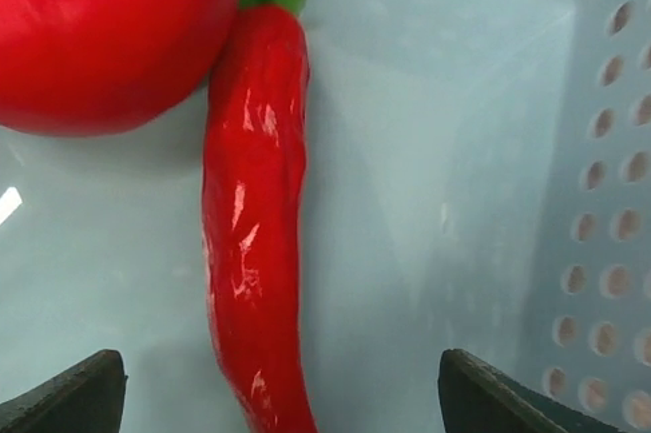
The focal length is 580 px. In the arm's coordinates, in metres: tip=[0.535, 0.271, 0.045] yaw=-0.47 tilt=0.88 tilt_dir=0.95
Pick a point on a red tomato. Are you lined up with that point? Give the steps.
Red tomato: pixel (63, 52)
Going straight down, the gripper lands at: (281, 359)
Gap right in the picture ≈ -0.047 m
Gap up in the picture ≈ 0.062 m
Picture right, in the arm's axes = (cos(yaw), sin(yaw)) = (cos(-0.47), sin(-0.47)) = (0.892, -0.453)
Picture up, in the arm's axes = (-sin(yaw), cos(yaw)) = (0.453, 0.892)
Move = gap right × picture right + gap up × picture up = -0.047 × (0.892, -0.453) + 0.062 × (0.453, 0.892) = (-0.014, 0.077) m
New position = tip + move = (0.535, 0.271) + (-0.014, 0.077) = (0.521, 0.348) m
Distance to move = √((-0.014)² + 0.077²) = 0.078 m
Lined up (within 0.02 m)? 0.078 ≥ 0.02, so no
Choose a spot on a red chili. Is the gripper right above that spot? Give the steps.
Red chili: pixel (259, 75)
Going straight down, the gripper lands at: (281, 359)
Gap right in the picture ≈ -0.006 m
Gap up in the picture ≈ 0.070 m
Picture right, in the arm's axes = (cos(yaw), sin(yaw)) = (cos(-0.47), sin(-0.47)) = (0.892, -0.453)
Picture up, in the arm's axes = (-sin(yaw), cos(yaw)) = (0.453, 0.892)
Move = gap right × picture right + gap up × picture up = -0.006 × (0.892, -0.453) + 0.070 × (0.453, 0.892) = (0.026, 0.065) m
New position = tip + move = (0.535, 0.271) + (0.026, 0.065) = (0.561, 0.336) m
Distance to move = √(0.026² + 0.065²) = 0.070 m
Lined up (within 0.02 m)? 0.070 ≥ 0.02, so no
